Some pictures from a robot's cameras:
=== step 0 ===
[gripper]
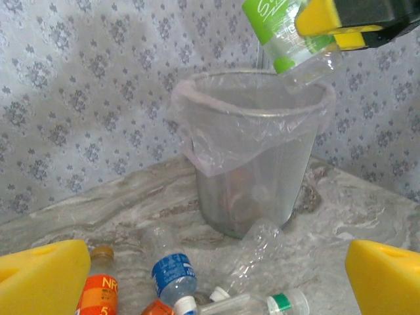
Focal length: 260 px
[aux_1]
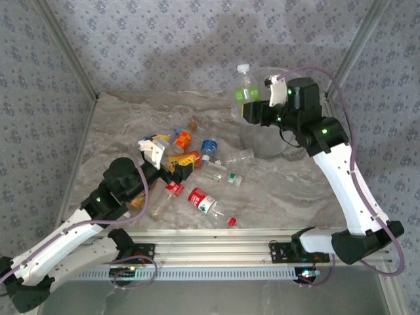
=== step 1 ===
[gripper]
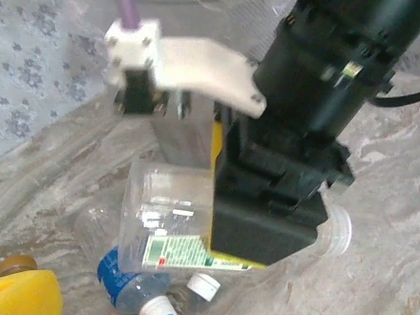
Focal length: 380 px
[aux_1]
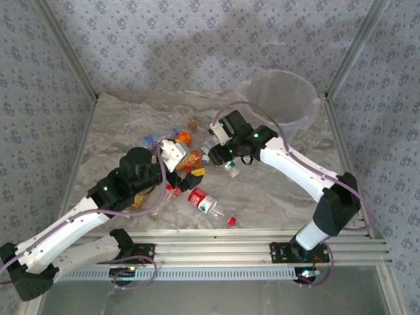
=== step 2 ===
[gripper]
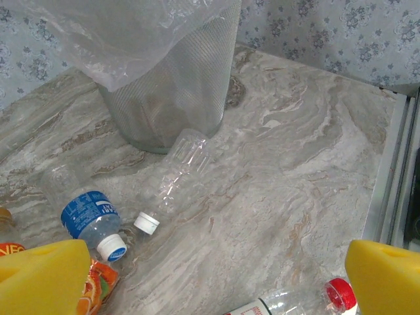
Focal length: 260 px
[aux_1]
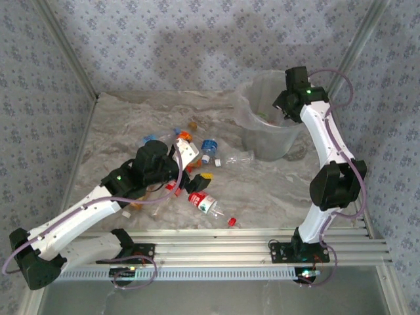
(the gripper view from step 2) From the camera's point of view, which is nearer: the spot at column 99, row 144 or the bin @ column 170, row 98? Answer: The bin @ column 170, row 98
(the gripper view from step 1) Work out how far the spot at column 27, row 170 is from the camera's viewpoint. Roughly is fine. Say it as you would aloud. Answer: Sixty centimetres
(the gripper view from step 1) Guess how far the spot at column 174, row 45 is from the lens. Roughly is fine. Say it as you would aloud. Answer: Nineteen centimetres
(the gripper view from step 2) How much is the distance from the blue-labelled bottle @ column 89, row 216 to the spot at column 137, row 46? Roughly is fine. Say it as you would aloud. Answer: Twenty-one centimetres
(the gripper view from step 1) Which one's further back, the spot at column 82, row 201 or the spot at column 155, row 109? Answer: The spot at column 82, row 201
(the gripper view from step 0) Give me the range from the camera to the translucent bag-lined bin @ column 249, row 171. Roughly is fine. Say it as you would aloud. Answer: Forty-two centimetres
